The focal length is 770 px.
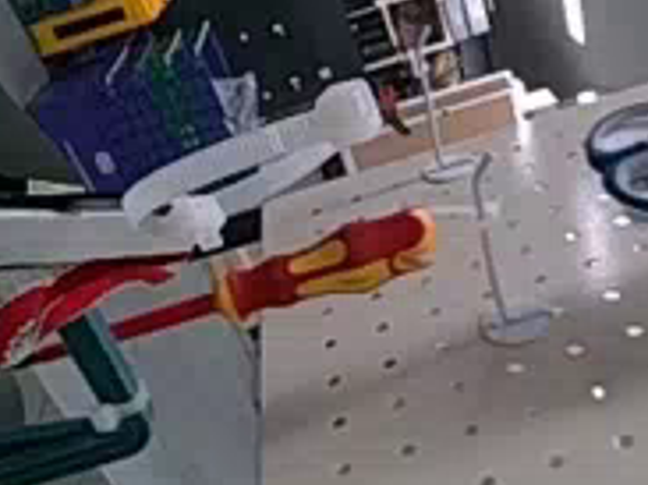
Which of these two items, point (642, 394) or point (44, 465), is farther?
point (642, 394)

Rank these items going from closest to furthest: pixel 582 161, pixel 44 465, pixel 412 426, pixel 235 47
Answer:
pixel 44 465, pixel 412 426, pixel 582 161, pixel 235 47

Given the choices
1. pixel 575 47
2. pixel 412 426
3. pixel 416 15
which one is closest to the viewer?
pixel 412 426

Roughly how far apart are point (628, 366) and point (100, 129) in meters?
2.463

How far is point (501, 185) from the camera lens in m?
0.487

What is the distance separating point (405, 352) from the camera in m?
0.387

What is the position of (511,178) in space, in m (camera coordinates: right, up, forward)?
(0.123, 0.042, 0.491)

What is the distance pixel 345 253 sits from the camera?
0.336 metres

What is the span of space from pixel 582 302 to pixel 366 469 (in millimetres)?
136

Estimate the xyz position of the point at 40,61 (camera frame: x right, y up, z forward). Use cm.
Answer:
(-105.5, 68.3, 297.4)

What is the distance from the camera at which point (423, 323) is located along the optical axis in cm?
40.0

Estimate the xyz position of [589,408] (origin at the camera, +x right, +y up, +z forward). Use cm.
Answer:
(11.3, -7.1, 31.9)

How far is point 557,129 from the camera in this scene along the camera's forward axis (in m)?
0.525

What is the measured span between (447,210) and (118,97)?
2.238 m

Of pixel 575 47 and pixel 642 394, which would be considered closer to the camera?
pixel 642 394

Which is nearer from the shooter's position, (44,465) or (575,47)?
(44,465)

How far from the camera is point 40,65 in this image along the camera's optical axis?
296.8cm

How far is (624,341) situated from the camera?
343 millimetres

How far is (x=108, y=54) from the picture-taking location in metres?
2.817

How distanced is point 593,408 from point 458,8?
222.08 inches

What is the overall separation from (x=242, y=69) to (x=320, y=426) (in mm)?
3064

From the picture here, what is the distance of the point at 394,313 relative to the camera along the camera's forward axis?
16.35 inches

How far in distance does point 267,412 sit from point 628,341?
177 millimetres
